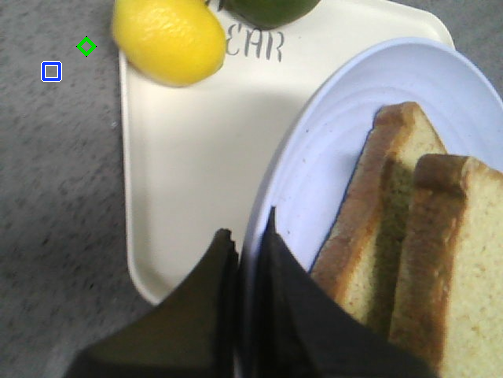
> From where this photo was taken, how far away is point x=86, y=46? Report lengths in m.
0.262
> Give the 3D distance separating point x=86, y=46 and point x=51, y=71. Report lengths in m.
0.030
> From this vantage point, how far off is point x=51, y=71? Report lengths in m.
0.247
